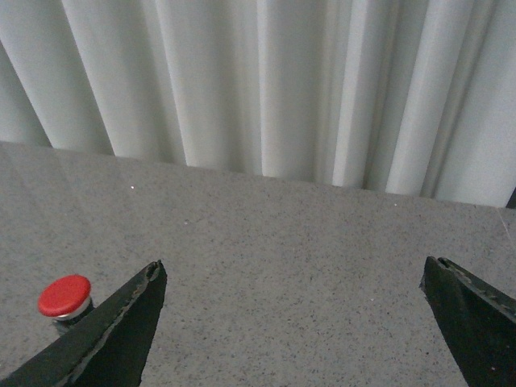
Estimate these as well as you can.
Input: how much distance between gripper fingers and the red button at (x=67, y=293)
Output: About 22.9 centimeters from the red button at (x=67, y=293).
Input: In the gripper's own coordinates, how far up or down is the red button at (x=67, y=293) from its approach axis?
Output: It's 12.5 centimeters down.
